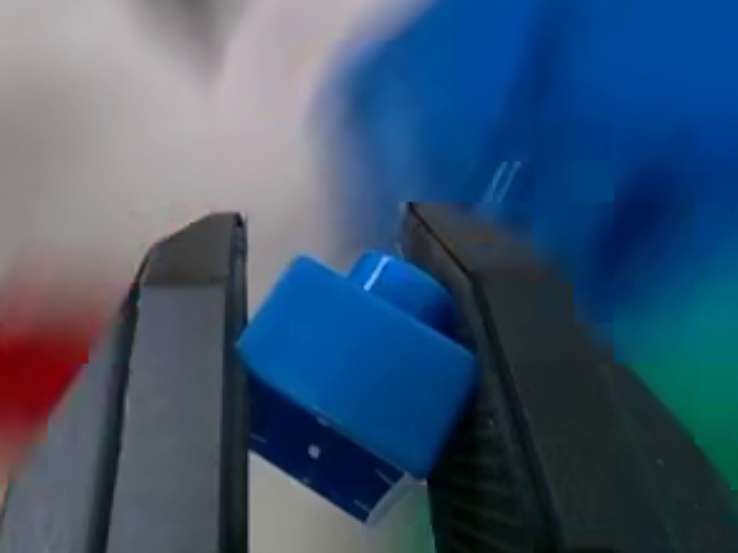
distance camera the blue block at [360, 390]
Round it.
7cm

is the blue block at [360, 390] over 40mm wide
no

